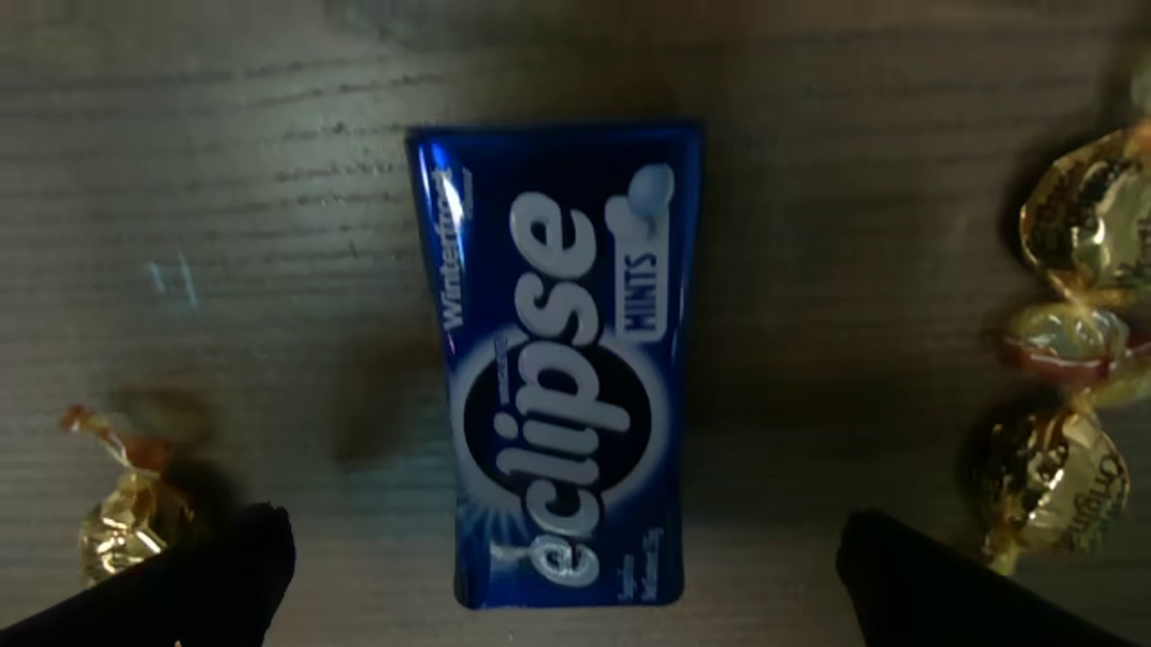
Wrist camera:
### how wide would u say the blue mint tin is
Approx. 3.1 centimeters

